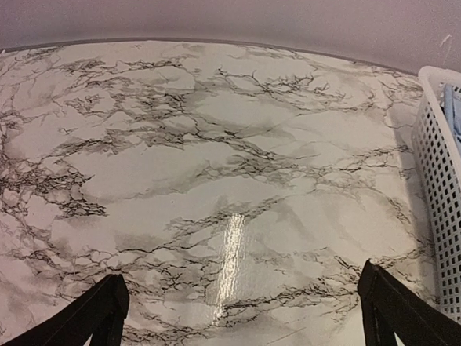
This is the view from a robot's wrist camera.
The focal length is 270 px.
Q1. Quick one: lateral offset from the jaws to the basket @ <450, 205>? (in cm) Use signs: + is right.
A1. 22.3

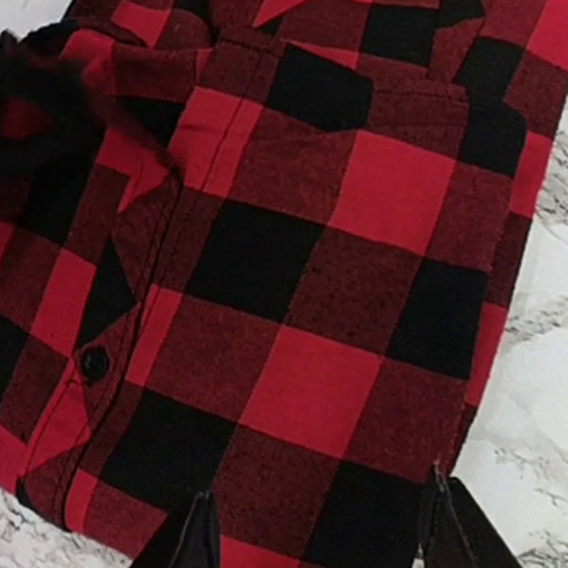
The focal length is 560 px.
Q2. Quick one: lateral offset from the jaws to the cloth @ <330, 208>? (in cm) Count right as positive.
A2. 1.1

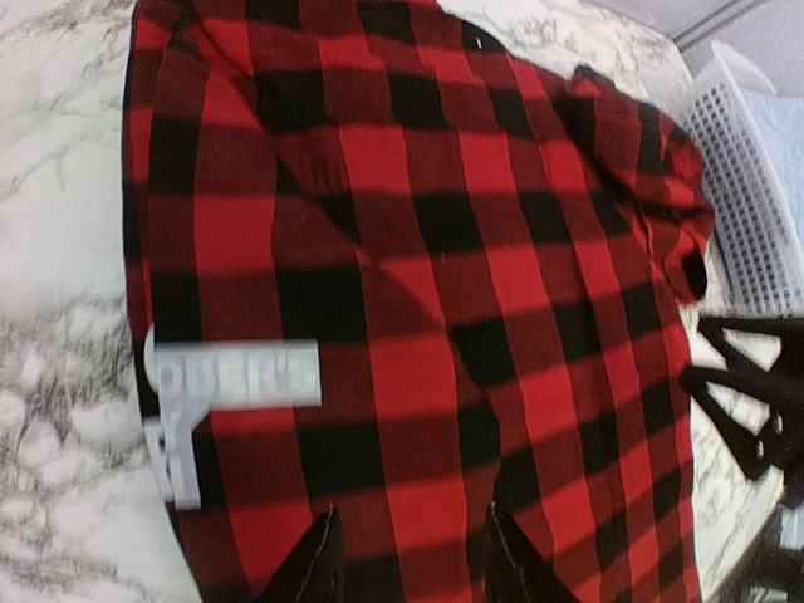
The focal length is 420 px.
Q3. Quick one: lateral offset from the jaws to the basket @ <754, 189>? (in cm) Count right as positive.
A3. 34.4

